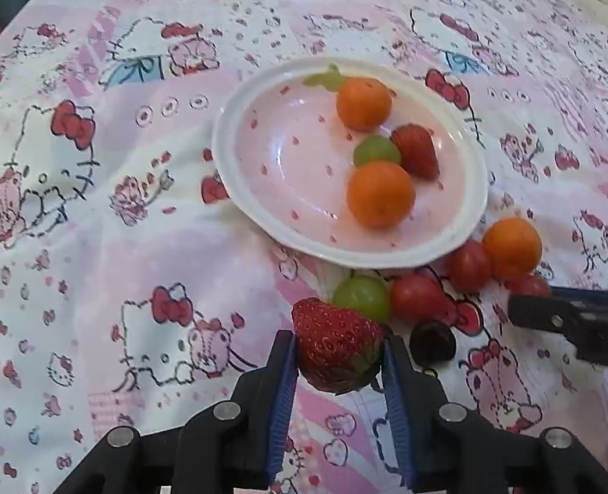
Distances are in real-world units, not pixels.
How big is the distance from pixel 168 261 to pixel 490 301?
0.657 feet

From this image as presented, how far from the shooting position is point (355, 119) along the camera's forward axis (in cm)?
26.1

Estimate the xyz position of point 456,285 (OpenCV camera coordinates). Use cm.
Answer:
(9.6, 2.4, 21.0)

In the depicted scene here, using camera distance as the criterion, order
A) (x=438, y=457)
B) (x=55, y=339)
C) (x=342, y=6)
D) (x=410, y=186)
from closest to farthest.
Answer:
1. (x=438, y=457)
2. (x=55, y=339)
3. (x=410, y=186)
4. (x=342, y=6)

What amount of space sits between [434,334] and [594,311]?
0.087 meters

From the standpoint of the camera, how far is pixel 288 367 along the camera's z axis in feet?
0.328

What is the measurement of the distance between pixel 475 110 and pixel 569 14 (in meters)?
0.640

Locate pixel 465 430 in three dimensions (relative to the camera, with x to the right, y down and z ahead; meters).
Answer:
(0.035, 0.041, 0.067)

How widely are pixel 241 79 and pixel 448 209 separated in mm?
191

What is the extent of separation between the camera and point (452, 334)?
0.178m

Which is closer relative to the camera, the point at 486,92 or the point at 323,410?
the point at 323,410

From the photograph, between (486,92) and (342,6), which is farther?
(342,6)

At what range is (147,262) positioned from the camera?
0.187 metres

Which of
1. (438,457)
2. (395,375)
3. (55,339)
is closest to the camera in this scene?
(438,457)

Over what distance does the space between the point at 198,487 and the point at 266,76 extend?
276 millimetres

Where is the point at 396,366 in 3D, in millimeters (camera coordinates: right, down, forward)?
(26, 35, 97)

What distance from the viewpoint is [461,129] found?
26.3 centimetres

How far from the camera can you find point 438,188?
10.07 inches

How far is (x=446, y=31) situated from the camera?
350 millimetres

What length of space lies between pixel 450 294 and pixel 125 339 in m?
0.196

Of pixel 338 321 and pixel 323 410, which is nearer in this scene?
pixel 338 321

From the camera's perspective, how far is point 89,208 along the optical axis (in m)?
0.208

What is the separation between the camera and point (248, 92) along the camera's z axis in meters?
0.253
